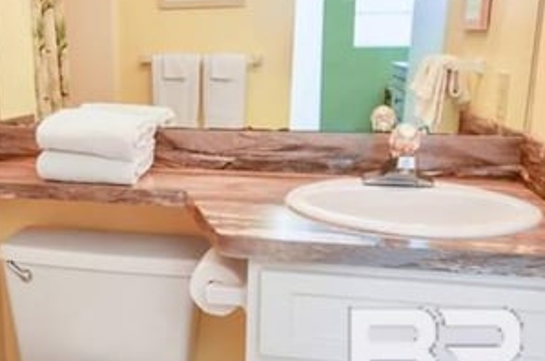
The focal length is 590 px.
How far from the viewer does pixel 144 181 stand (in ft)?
4.66

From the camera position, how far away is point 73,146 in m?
1.35

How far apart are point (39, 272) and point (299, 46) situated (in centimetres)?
89

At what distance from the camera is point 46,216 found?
5.30ft

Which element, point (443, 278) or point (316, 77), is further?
point (316, 77)

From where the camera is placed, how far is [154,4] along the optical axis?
159cm

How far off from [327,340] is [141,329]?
52cm

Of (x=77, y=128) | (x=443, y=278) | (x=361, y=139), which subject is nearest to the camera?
(x=443, y=278)

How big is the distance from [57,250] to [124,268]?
184 mm

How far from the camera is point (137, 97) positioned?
1.63m

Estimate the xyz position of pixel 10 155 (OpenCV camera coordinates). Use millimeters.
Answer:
(-755, -72, 1588)

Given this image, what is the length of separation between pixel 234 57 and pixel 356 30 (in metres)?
0.32

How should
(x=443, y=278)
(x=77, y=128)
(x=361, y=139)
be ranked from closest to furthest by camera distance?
(x=443, y=278) → (x=77, y=128) → (x=361, y=139)

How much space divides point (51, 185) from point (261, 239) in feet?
1.95

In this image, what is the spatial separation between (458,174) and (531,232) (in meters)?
0.45

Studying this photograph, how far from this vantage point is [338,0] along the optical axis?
155cm

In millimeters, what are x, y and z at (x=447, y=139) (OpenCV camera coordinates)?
(427, -103, 1588)

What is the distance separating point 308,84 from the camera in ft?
5.21

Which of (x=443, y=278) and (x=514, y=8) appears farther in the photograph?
(x=514, y=8)

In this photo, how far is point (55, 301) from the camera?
1418 mm

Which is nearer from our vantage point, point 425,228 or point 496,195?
point 425,228

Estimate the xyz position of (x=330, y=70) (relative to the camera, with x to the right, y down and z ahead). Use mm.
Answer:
(141, -286, 1577)

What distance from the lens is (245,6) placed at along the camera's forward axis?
5.20ft
